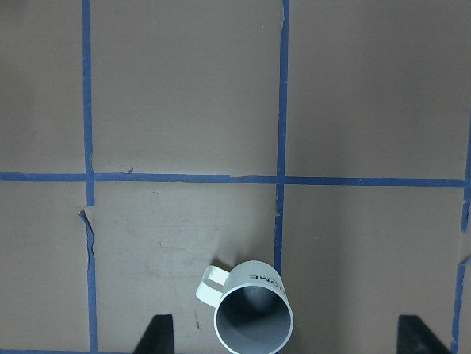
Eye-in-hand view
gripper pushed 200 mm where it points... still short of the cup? Yes
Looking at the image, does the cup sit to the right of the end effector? No
